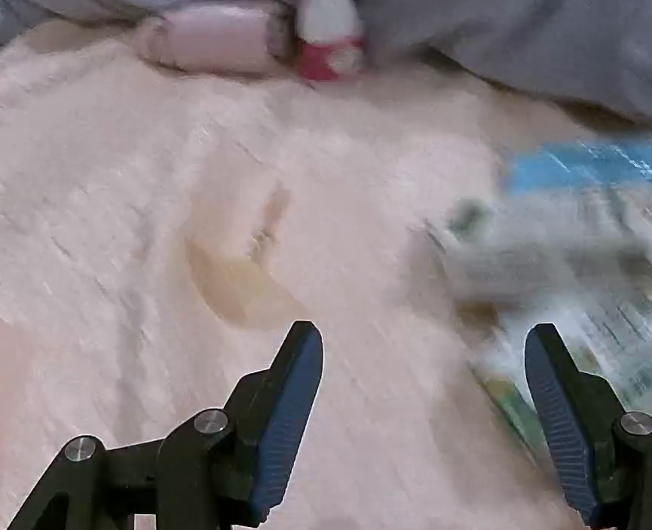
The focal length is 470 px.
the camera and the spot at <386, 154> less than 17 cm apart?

no

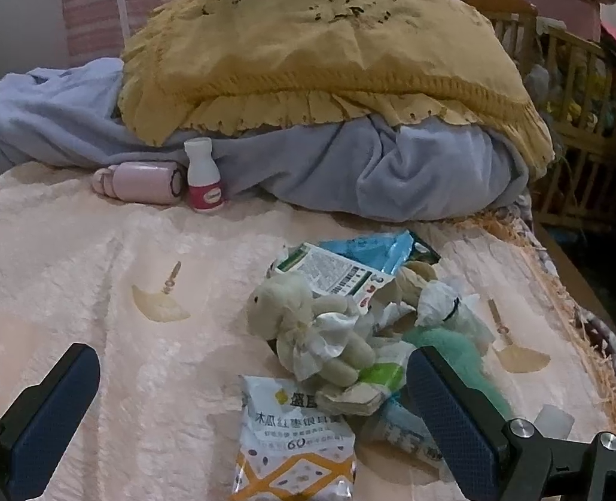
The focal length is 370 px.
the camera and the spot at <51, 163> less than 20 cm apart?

no

